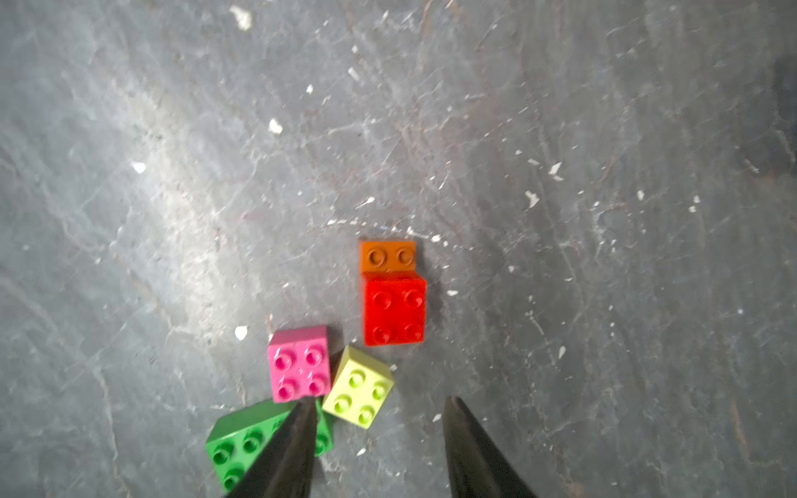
Input: Looking at the picture, what's the actual width of the red lego brick located at column 394, row 293?
Output: Approx. 1.2 inches.
Input: How much distance lies between the pink brick located at column 297, row 348 and the red lego brick located at column 394, row 293, point to point?
Output: Approx. 2.5 inches.
Input: Estimate the distance from the camera to the pink brick located at column 297, row 348.
Output: Approx. 6.1 inches.
